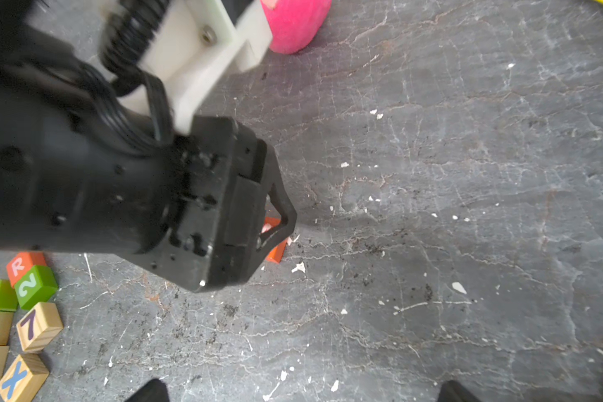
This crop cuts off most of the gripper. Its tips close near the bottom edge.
How far to go forward till I'm level with the orange block located at x=25, y=259? In the gripper's forward direction, the gap from the tips to the orange block located at x=25, y=259 measures 17.6cm.
The orange block located at x=25, y=259, left or right of the fingertips, and how much? I need to move sideways to line up with the orange block located at x=25, y=259, and the move is 28.8cm to the left.
